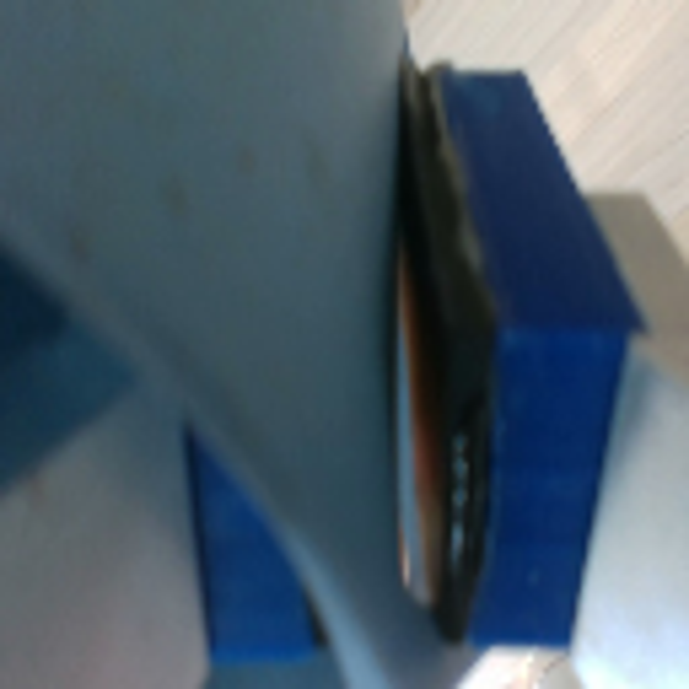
What's the camera's distance to the point at (562, 126)? Report lengths in cm. Answer in JSON.
=> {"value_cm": 38.8}
Report the depth value at the point at (589, 110). Report lengths in cm. Answer in JSON.
=> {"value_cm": 38.2}
Depth estimate for the point at (476, 34), please. Report lengths in cm. Answer in JSON.
=> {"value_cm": 37.7}
The point at (449, 29) is how far from the camera? Report lengths in cm. Answer in JSON.
=> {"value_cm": 37.8}
